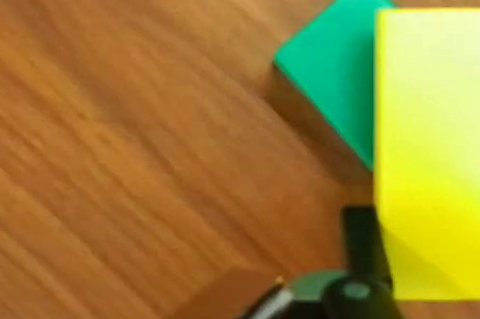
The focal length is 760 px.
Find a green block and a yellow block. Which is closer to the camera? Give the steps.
Green block: at (326, 58), depth ≈ 17.7 cm
Yellow block: at (450, 53), depth ≈ 14.8 cm
Depths: 14.8 < 17.7
Closer: yellow block
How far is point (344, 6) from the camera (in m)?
0.176
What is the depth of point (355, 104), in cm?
17.7
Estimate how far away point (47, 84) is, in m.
0.202
